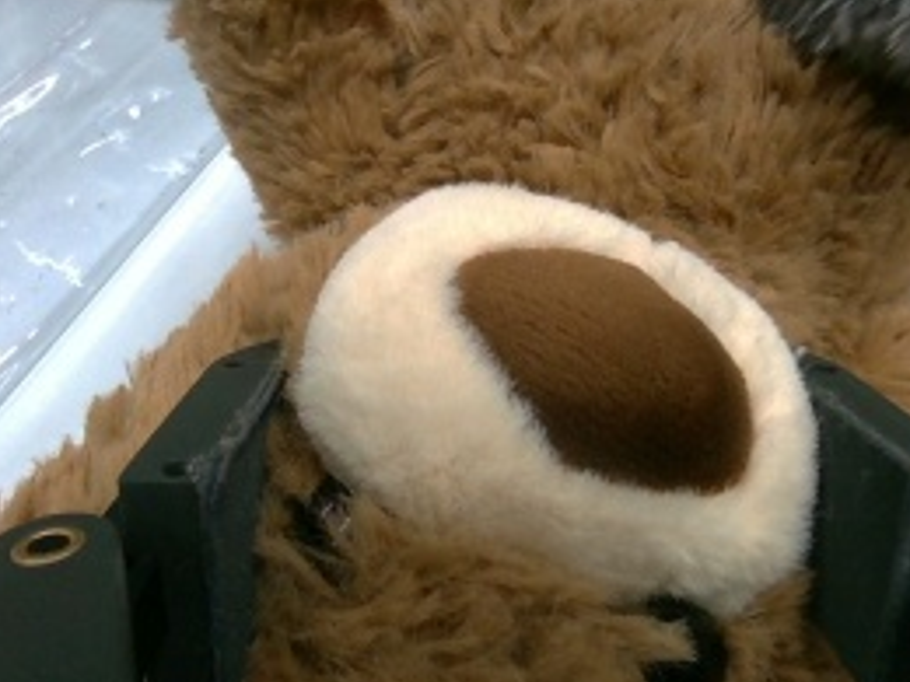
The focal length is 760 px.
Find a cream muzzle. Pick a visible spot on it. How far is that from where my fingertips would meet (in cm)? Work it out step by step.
Where the fingertips would meet: pixel (516, 393), depth ≈ 11.4 cm
Cream muzzle: pixel (418, 400), depth ≈ 8.1 cm
Ahead = object depth - fingertip depth = 8.1 - 11.4 = -3.3 cm
Right of the fingertips ≈ -1.3 cm
Down from the fingertips ≈ -0.1 cm
Total distance = √(ahead² + right² + down²) = √((-3.3)² + (-1.3)² + (-0.1)²) = 3.5 cm
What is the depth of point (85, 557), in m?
0.063
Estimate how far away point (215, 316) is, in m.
0.111
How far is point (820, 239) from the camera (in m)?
0.131
